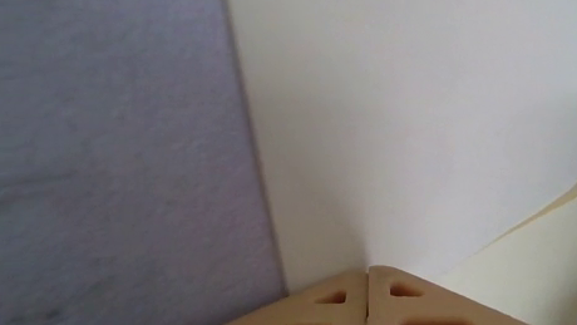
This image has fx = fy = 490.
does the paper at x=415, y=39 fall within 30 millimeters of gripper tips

Nope

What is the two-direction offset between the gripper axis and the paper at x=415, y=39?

Right: 9 millimeters; up: 45 millimeters

